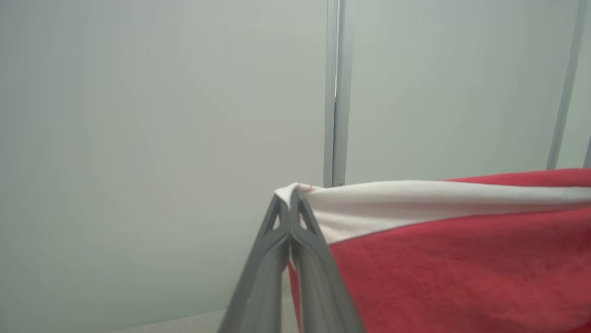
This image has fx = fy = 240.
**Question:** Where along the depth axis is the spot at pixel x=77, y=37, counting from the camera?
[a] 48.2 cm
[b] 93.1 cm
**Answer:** a

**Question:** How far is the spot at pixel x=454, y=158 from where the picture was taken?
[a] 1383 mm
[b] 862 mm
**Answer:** b

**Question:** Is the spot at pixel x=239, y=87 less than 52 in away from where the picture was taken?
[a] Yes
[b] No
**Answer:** a

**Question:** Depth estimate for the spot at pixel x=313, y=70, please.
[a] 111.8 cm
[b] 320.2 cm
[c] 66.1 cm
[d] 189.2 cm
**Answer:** c

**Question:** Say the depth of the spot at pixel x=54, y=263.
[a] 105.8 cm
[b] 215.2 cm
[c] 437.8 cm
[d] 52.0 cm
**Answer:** d

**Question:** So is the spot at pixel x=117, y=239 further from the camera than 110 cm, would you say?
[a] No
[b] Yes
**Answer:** a

